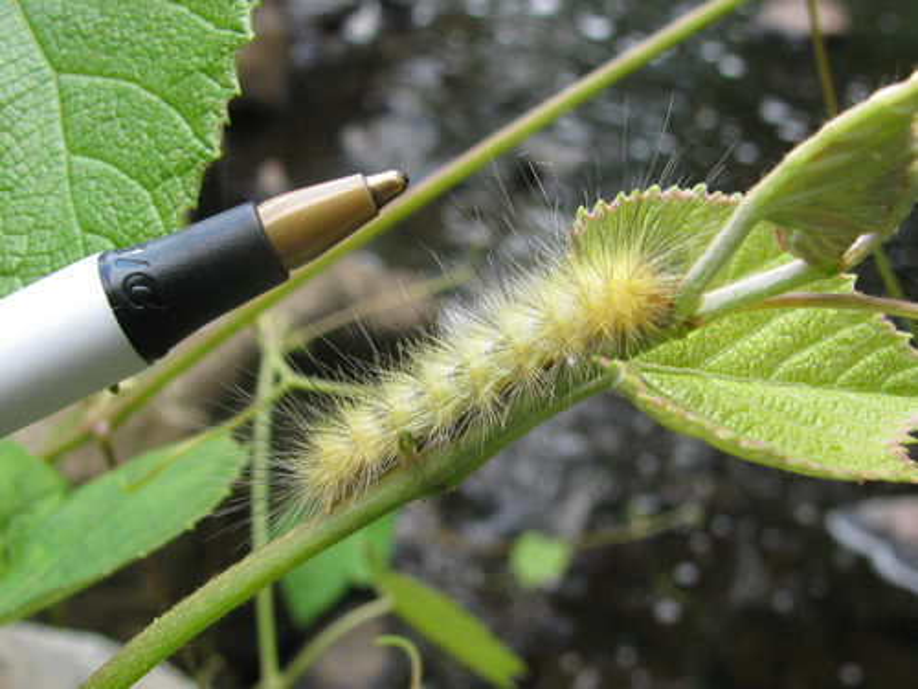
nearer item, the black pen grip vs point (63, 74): The black pen grip.
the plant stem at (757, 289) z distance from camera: 90 millimeters.
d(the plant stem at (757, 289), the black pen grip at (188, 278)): 38 millimeters.
